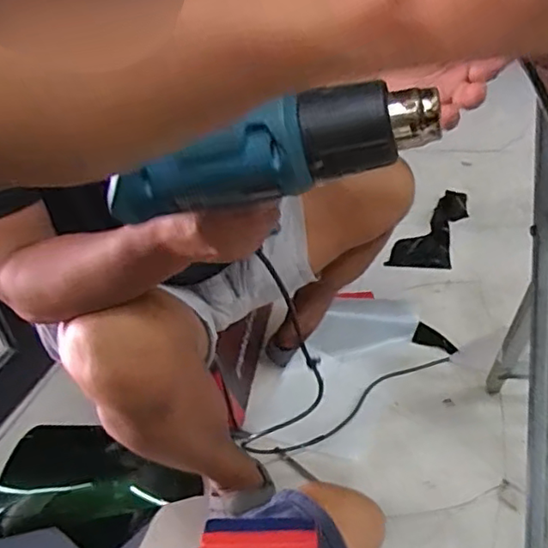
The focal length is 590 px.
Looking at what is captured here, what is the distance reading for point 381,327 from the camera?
1.25 meters

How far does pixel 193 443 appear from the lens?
70.6 cm

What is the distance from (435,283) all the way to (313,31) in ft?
4.30

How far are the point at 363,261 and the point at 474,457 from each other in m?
0.40

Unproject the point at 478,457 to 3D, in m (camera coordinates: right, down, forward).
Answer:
(0.352, 0.314, 0.944)

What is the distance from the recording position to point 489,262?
1469 mm

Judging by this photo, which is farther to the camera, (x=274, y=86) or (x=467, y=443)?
(x=467, y=443)

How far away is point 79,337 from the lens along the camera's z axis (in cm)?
62.4

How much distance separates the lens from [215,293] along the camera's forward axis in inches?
36.46

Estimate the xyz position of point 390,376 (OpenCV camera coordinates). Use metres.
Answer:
(0.241, 0.211, 1.165)

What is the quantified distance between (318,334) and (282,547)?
0.73 m

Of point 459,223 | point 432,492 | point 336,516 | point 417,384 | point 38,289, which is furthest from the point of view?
point 459,223

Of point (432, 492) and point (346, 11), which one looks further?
point (432, 492)

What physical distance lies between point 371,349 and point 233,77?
1039 mm

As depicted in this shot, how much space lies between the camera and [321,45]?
0.20 meters

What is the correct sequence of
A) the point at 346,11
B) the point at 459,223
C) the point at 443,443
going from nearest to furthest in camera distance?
the point at 346,11
the point at 443,443
the point at 459,223

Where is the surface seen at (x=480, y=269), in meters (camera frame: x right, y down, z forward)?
(0.532, -0.011, 1.455)

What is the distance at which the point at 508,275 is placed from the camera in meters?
1.40

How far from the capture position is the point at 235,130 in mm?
393

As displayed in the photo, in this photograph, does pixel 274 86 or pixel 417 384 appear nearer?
pixel 274 86

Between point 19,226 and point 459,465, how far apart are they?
29.02 inches

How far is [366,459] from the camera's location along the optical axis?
3.242 feet

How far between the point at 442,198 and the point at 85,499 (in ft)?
4.20
